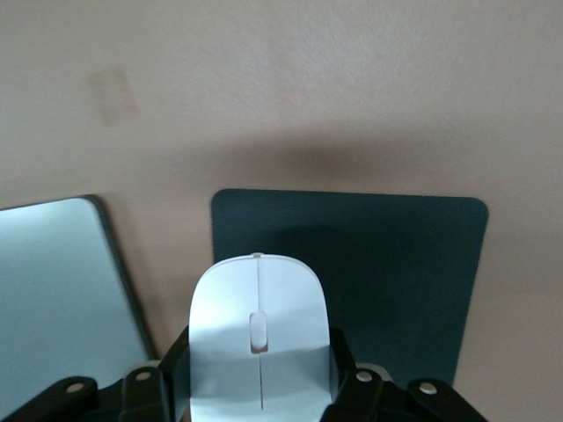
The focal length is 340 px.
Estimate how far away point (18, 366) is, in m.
0.236
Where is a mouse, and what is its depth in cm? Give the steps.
Location: (259, 338)
Endpoints: (188, 338), (329, 336)
Apparent size = sqrt((329 - 188)^2 + (338 - 336)^2) = 141 px
True size ≈ 5.8 cm
Distance from the camera = focal length * true size / apparent size = 340 * 5.8 / 141 = 14.0 cm
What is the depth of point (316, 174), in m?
0.197
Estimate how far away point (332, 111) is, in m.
0.186
